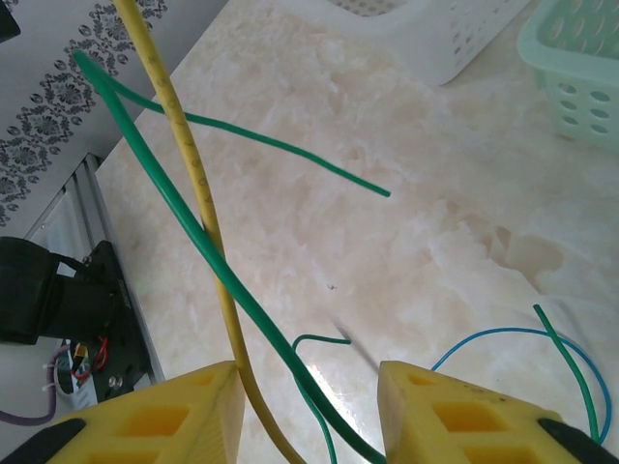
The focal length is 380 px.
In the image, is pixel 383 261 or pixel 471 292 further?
pixel 383 261

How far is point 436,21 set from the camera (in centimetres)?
20.6

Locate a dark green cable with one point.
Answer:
[194, 232]

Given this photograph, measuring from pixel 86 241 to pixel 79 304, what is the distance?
0.170 metres

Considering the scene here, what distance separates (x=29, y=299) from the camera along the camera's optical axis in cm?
32.4

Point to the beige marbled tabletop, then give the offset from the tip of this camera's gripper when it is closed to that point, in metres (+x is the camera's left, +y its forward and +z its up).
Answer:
(387, 116), offset (-0.062, 0.212, 0.132)

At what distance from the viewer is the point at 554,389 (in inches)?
7.47

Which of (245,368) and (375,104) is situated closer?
(245,368)

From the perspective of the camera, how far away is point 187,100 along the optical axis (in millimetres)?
493

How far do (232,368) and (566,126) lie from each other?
227 millimetres

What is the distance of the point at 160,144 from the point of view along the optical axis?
0.491m

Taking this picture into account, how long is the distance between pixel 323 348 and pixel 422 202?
4.84 inches

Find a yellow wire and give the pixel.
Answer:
(189,155)

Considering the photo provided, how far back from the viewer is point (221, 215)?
375mm

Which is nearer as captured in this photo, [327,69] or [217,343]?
[217,343]

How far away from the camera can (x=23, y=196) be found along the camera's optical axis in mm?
597

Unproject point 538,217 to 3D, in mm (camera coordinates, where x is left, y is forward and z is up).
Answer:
(-133, 220, 11)

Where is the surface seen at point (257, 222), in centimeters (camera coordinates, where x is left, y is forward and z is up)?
(4.7, 34.5, 1.2)

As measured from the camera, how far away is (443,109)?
0.279 metres

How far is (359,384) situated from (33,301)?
0.939 feet
